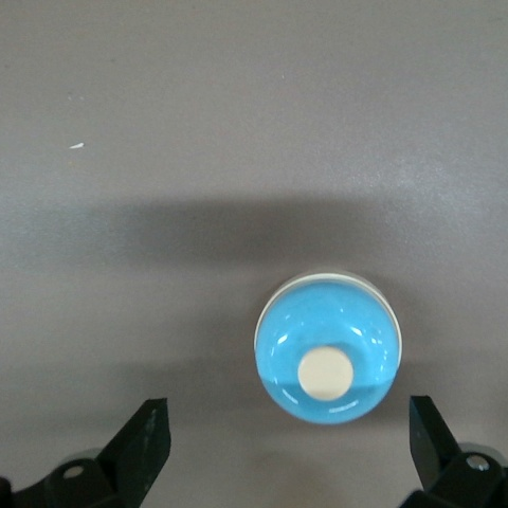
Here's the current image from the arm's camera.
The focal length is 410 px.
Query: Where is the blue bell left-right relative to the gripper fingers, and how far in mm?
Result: Around 15 mm to the right.
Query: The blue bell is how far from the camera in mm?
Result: I'd say 146 mm.
